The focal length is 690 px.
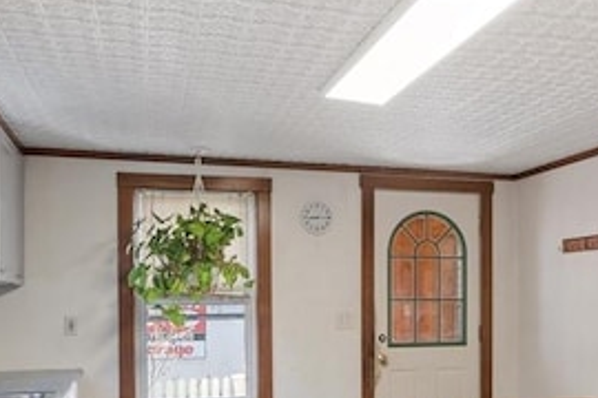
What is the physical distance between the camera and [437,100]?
3.22 metres

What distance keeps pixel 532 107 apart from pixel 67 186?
2755mm

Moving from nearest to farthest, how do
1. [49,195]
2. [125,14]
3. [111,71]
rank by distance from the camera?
1. [125,14]
2. [111,71]
3. [49,195]

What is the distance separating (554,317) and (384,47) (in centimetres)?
278

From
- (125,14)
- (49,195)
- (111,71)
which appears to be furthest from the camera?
(49,195)

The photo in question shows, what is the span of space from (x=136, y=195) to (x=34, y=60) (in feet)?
5.63

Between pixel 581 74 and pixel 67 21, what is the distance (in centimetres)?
195

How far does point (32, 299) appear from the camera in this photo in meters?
4.19

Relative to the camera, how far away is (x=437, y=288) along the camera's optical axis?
4.85m

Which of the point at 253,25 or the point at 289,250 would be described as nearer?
the point at 253,25

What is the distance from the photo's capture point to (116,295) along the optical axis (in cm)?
429

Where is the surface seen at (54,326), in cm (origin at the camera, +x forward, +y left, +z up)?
(419, 147, -79)

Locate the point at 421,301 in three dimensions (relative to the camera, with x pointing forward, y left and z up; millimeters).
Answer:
(4801, -884, -744)

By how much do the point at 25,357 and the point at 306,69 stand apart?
8.42 feet

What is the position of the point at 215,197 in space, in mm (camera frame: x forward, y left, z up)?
(4585, 533, -14)

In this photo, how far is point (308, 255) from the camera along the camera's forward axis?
461 centimetres

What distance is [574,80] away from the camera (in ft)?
9.58

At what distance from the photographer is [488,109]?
132 inches

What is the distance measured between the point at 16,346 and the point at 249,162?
181 cm

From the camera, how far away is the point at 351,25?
94.6 inches

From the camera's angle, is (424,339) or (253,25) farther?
(424,339)

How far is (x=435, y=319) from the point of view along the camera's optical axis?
4.81 metres
